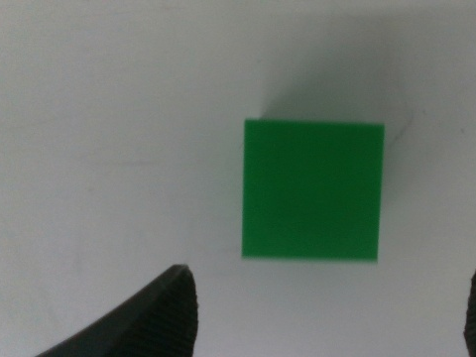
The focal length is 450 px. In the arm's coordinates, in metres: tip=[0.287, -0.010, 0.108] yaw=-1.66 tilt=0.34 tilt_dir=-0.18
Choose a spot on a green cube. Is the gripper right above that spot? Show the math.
Green cube: pixel (311, 188)
Where the gripper would land: (321, 270)
Error right in the picture ≈ -0.004 m
Error up in the picture ≈ 0.029 m
Picture right, in the arm's axes = (cos(yaw), sin(yaw)) = (cos(-1.66), sin(-1.66)) = (-0.089, -0.996)
Picture up, in the arm's axes = (-sin(yaw), cos(yaw)) = (0.996, -0.089)
Move = error right × picture right + error up × picture up = -0.004 × (-0.089, -0.996) + 0.029 × (0.996, -0.089) = (0.029, 0.001) m
Target = tip + move = (0.287, -0.010) + (0.029, 0.001) = (0.316, -0.009) m
Distance to move = √(0.029² + 0.001²) = 0.029 m
Lined up (within 0.02 m)? 0.029 ≥ 0.02, so no
